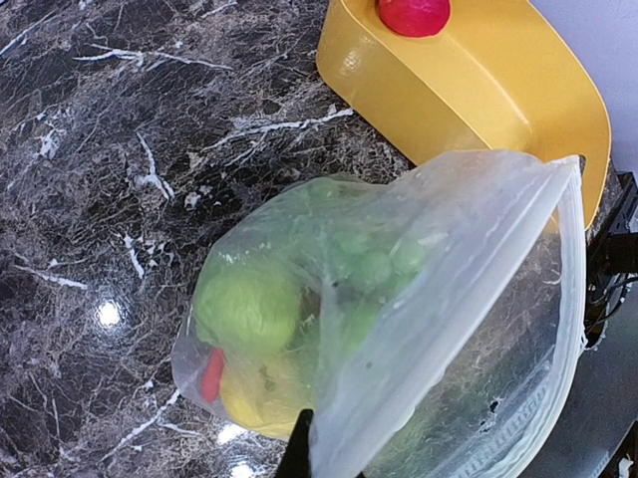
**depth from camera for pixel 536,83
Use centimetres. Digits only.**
31.7

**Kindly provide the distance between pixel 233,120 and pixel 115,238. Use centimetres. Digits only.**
14.8

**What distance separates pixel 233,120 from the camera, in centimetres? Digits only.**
29.1

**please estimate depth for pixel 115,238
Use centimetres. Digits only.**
26.3

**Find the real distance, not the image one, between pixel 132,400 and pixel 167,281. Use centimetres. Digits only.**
11.8

